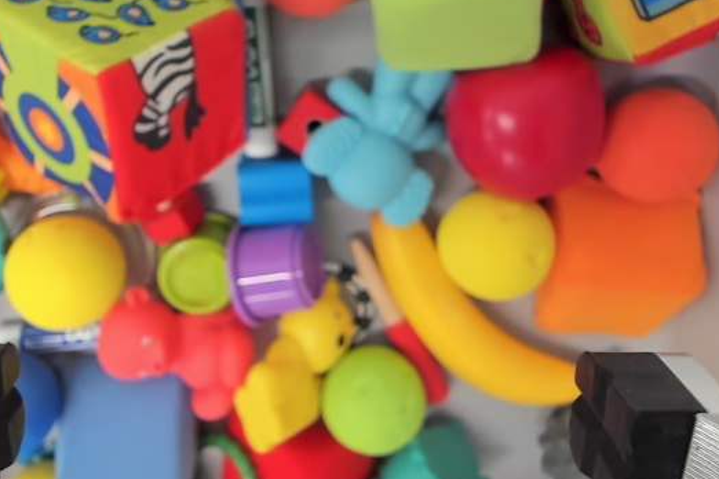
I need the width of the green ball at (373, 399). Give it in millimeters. approximately 60 mm
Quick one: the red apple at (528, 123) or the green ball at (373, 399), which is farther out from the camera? the green ball
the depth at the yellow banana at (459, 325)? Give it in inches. approximately 15.4 in
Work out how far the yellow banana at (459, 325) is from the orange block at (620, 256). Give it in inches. approximately 3.7 in
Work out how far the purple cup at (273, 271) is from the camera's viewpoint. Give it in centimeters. approximately 37.0 cm
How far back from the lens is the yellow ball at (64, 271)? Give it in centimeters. approximately 36.3 cm
